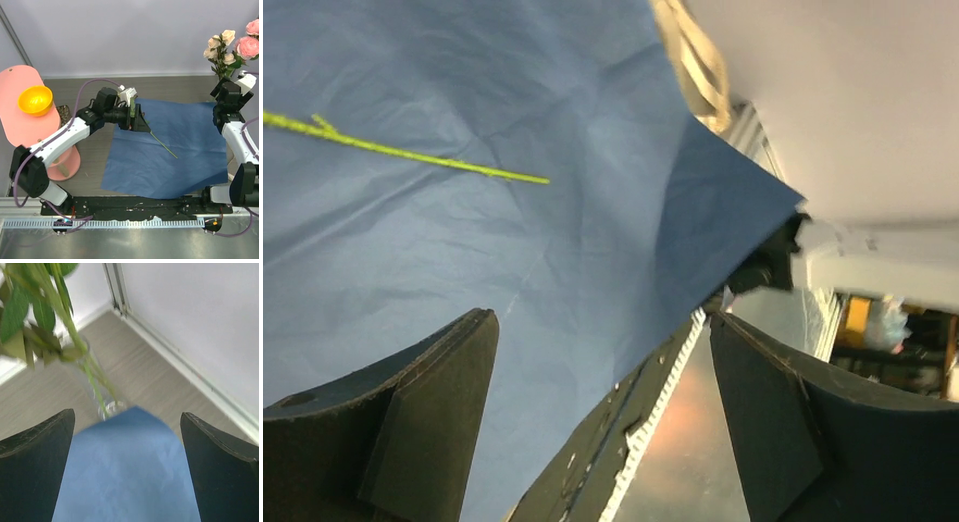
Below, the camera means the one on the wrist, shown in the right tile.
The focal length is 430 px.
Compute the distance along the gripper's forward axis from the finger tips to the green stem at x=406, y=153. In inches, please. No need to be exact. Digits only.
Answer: 7
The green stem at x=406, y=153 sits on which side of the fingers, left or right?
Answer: left
